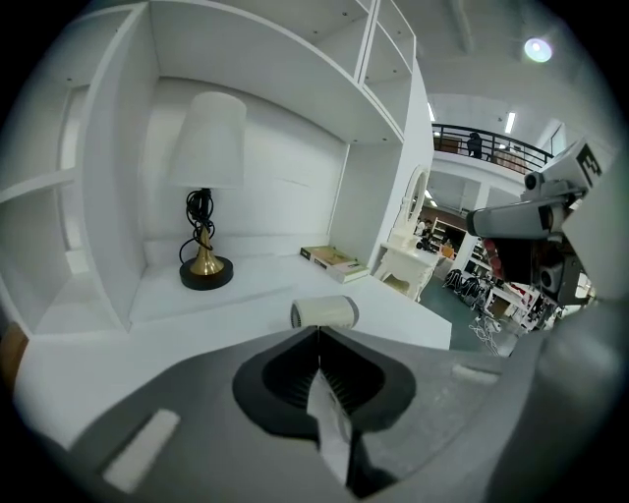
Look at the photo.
(1) Identify the one closer to the camera: the surface at (212, 216) or the surface at (202, 307).
Solution: surface at (202, 307)
(2) Camera-to-surface at (395, 282) range, in inches?
Solution: 48.3
(3) What's the depth of the surface at (314, 213) in this frame, in inches?
Solution: 24.0
(4) Say the depth of the surface at (427, 274). In inches, please.
Solution: 38.5
